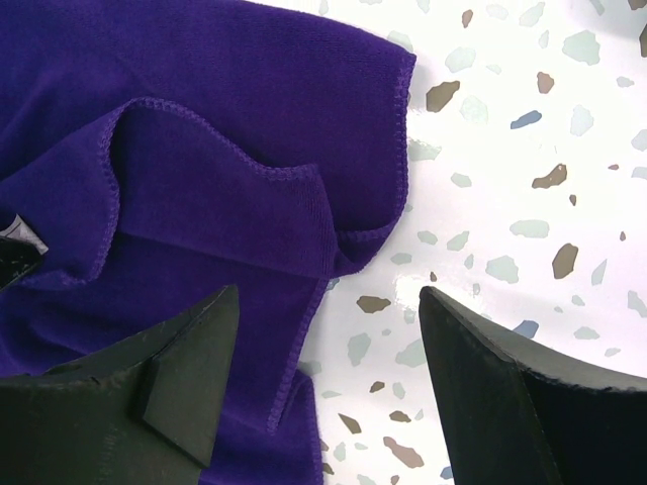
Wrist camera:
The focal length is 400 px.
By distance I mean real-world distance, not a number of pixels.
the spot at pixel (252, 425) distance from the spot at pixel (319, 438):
58 mm
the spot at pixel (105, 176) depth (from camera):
204 mm
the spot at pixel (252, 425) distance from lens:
217 mm
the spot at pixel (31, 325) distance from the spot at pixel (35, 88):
140 mm
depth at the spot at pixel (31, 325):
243 mm
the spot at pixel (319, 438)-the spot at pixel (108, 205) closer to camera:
the spot at pixel (108, 205)
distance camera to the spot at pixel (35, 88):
210 mm
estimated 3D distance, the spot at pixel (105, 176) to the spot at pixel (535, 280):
240 mm
